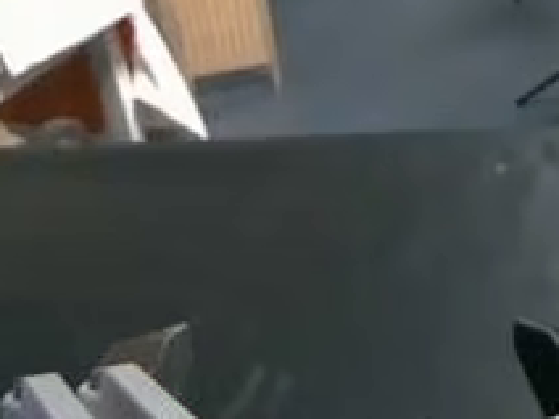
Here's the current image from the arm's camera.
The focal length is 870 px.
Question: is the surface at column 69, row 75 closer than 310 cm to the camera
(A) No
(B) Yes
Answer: (B)

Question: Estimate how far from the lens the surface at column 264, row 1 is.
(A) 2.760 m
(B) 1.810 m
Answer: (A)

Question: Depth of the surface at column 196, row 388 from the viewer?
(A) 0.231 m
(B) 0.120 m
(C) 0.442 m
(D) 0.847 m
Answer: (C)

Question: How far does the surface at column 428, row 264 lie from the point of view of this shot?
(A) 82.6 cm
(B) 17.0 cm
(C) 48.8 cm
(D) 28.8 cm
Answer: (C)

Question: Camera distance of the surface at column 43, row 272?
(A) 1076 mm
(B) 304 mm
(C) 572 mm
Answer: (C)

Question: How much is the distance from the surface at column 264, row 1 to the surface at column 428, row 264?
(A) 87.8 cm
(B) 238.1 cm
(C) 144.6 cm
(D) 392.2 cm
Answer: (B)

